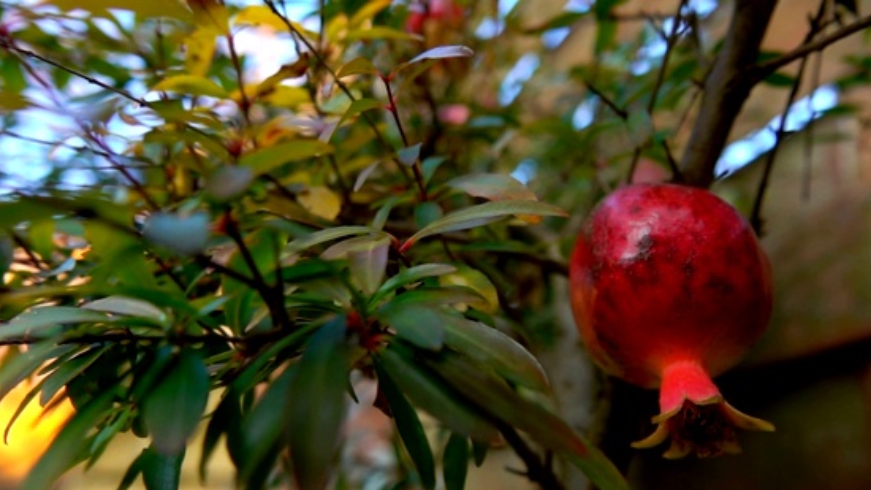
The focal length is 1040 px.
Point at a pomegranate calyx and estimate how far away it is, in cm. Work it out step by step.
Pixel: (696, 416)
Edge pixels: (659, 397), (773, 430)
Size in the image = √((773 - 659)² + (430 - 397)²) = 119 px
Physical size ≈ 3.6 cm
Distance from the camera = focal length · physical size / size in the image = 1040 · 3.6 / 119 = 31.5 cm
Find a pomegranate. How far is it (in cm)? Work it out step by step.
Pixel: (672, 305)
Edge pixels: (643, 184), (710, 454)
Size in the image = √((710 - 643)² + (454 - 184)²) = 278 px
Physical size ≈ 8.6 cm
Distance from the camera = focal length · physical size / size in the image = 1040 · 8.6 / 278 = 32.2 cm
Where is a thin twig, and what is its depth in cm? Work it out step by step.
Pixel: (75, 73)
Edge pixels: (2, 43), (148, 103)
Size in the image = √((148 - 2)² + (103 - 43)²) = 158 px
Physical size ≈ 5.0 cm
Distance from the camera = focal length · physical size / size in the image = 1040 · 5.0 / 158 = 32.9 cm
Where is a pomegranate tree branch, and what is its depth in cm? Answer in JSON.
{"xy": [537, 470], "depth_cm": 36.0}
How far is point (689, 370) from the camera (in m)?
0.317
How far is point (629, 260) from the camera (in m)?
0.321
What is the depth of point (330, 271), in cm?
27.6
